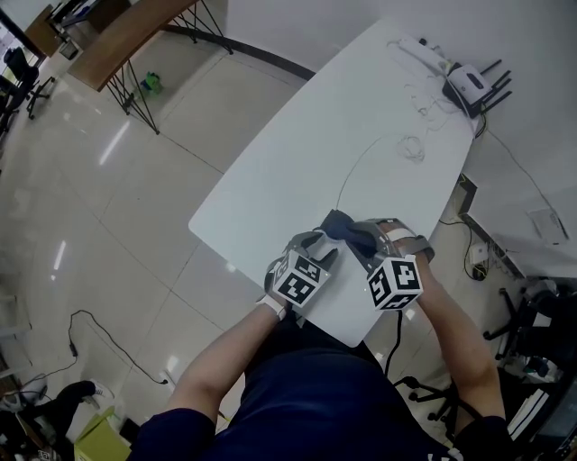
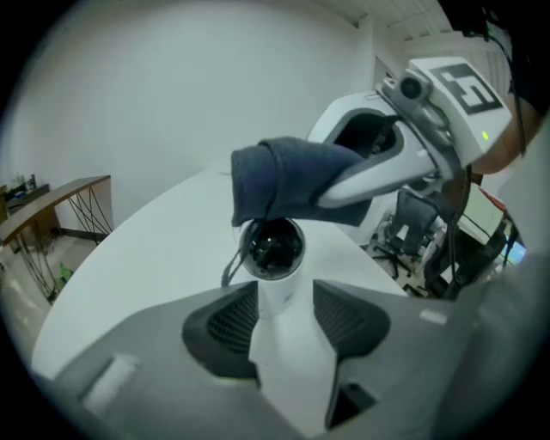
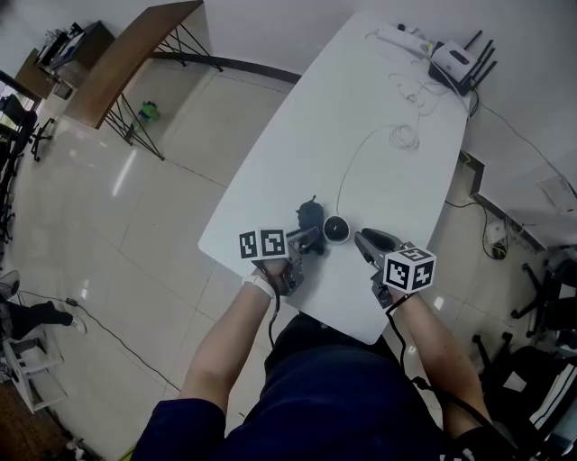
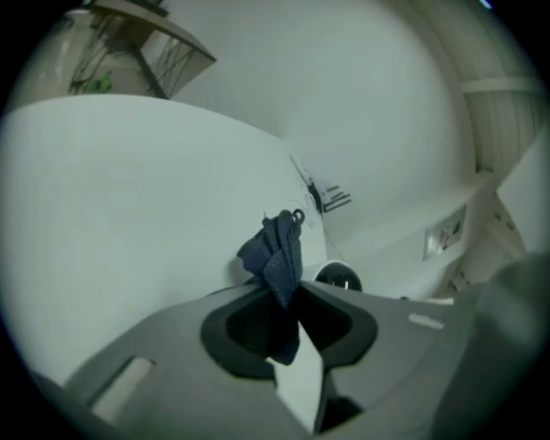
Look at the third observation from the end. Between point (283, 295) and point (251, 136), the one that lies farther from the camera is point (251, 136).
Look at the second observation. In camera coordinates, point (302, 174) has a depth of 8.9 cm.
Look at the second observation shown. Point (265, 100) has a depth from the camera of 72.5 cm.
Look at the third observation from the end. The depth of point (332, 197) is 9.9 cm.
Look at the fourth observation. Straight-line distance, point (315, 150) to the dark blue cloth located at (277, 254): 95.3 cm.
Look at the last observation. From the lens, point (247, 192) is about 21.7 cm away.
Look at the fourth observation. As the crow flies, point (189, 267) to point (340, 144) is 103.5 cm.
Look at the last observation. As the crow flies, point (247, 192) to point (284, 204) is 14.2 cm.
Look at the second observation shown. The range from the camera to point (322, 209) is 11.0 cm.
